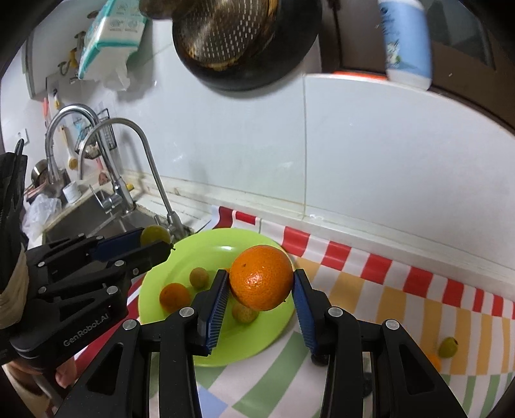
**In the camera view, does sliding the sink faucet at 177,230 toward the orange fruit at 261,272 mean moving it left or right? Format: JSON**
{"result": "right"}

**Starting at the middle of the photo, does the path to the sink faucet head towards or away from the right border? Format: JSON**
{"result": "away from"}

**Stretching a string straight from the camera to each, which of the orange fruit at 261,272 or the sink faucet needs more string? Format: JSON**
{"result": "the sink faucet"}

